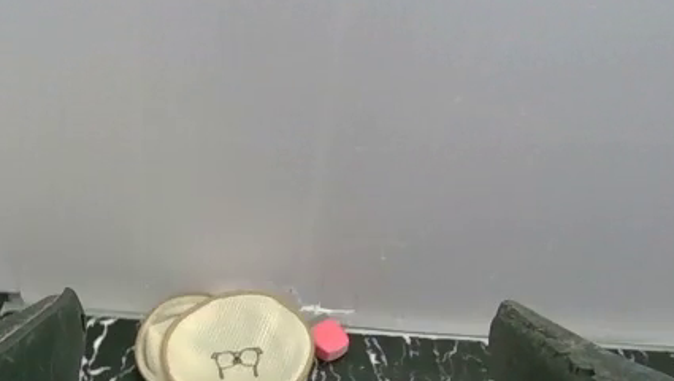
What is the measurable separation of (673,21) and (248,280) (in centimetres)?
51.4

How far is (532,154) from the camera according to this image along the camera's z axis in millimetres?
736

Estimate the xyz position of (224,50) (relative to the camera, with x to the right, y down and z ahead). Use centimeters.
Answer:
(-10.7, -13.2, 65.0)

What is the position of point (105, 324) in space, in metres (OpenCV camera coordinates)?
(-0.269, 0.156, 0.775)

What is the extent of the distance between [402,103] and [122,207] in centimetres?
32.0

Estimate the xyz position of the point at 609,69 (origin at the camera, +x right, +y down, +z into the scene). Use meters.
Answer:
(0.263, -0.117, 0.687)

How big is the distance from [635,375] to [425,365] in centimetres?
72.5

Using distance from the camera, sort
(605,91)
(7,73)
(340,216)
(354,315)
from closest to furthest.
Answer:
1. (7,73)
2. (605,91)
3. (340,216)
4. (354,315)

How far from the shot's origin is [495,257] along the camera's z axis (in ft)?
2.665

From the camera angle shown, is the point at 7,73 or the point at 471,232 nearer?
the point at 7,73

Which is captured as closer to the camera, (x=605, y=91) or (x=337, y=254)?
(x=605, y=91)

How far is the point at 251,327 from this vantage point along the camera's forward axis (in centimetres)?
75.8

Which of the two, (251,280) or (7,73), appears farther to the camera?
(251,280)

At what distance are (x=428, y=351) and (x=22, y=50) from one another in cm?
55.1

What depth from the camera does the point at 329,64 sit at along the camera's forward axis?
0.664 m

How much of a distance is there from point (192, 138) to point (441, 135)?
0.255 metres

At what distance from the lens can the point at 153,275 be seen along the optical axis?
31.39 inches

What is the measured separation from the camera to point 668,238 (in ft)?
2.659

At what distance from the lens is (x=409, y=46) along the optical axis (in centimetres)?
66.0

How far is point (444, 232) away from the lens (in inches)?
30.94

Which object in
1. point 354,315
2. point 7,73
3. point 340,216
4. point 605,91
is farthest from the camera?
point 354,315

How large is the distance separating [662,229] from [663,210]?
0.028 m

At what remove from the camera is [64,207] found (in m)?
0.735
